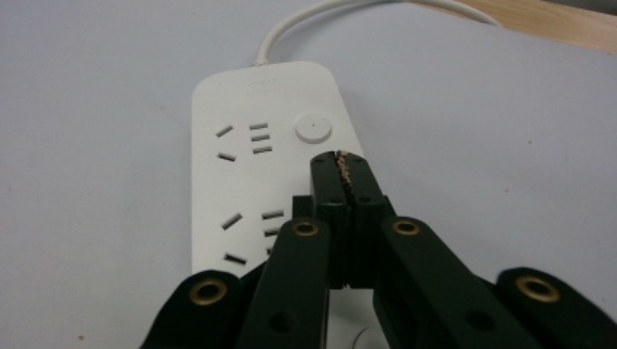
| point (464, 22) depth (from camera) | 0.235 m |
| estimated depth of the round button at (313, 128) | 0.131 m |
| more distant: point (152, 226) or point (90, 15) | point (90, 15) |
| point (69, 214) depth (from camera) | 0.147 m |
